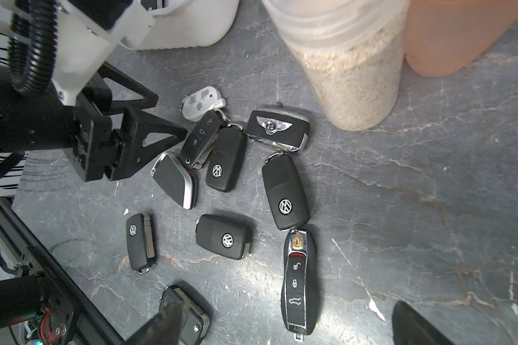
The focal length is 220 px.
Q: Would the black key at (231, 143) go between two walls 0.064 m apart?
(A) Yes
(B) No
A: A
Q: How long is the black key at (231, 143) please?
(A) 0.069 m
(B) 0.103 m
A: A
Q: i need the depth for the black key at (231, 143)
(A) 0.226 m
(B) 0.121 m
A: A
